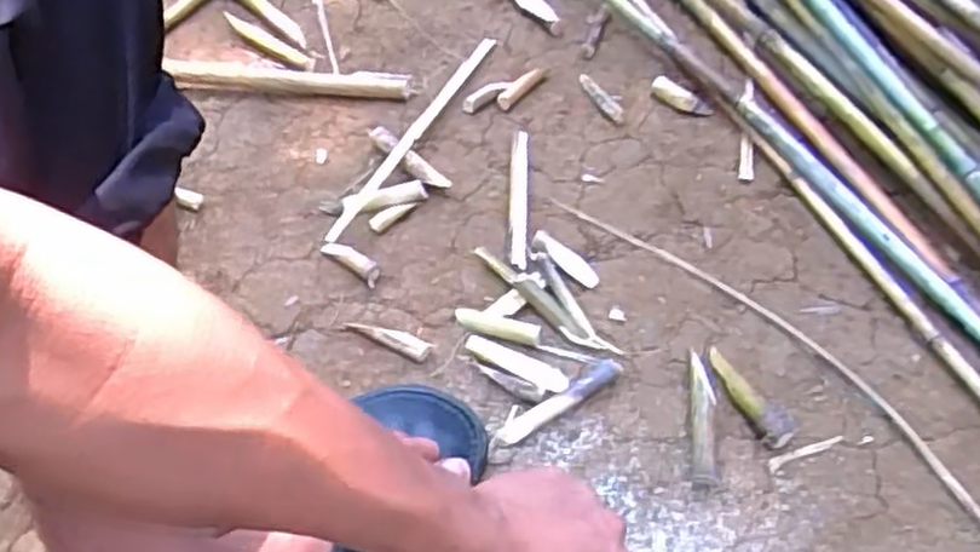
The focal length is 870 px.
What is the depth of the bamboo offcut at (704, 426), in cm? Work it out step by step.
Edges: (697, 352), (696, 485)
True span ≈ 9.0 cm
Span in the image = √((697 - 696)² + (485 - 352)²) = 133 px
Distance from the camera = focal length · true span / span in the image = 870 · 9.0 / 133 = 58.9 cm
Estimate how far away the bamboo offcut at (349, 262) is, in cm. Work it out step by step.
Edges: (324, 243), (377, 281)
True span ≈ 5.0 cm
Span in the image = √((377 - 324)² + (281 - 243)²) = 65 px
Distance from the camera = focal length · true span / span in the image = 870 · 5.0 / 65 = 66.9 cm
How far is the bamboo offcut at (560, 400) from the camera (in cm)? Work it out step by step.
Edges: (499, 444), (618, 363)
True span ≈ 9.9 cm
Span in the image = √((618 - 499)² + (444 - 363)²) = 144 px
Distance from the camera = focal length · true span / span in the image = 870 · 9.9 / 144 = 59.8 cm
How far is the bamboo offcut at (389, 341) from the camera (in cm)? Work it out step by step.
Edges: (346, 323), (426, 359)
True span ≈ 6.4 cm
Span in the image = √((426 - 346)² + (359 - 323)²) = 88 px
Distance from the camera = focal length · true span / span in the image = 870 · 6.4 / 88 = 63.3 cm
